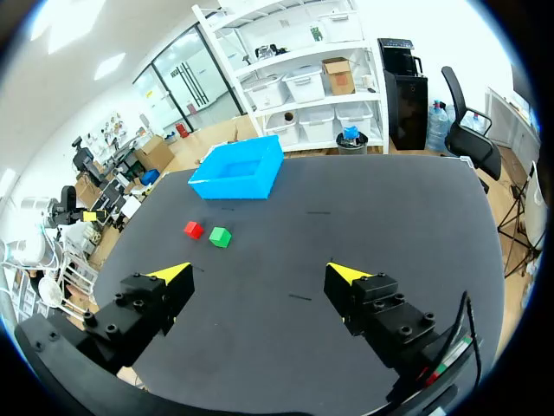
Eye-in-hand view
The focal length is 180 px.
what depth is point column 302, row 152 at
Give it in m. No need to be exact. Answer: 1.68 meters
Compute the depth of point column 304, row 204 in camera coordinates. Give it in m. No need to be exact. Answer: 0.37 meters
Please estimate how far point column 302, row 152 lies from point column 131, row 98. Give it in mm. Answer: 4693 millimeters
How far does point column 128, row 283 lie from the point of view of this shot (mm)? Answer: 63 millimeters
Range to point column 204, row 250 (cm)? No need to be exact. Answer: 38 centimeters
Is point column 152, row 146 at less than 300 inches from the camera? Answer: yes
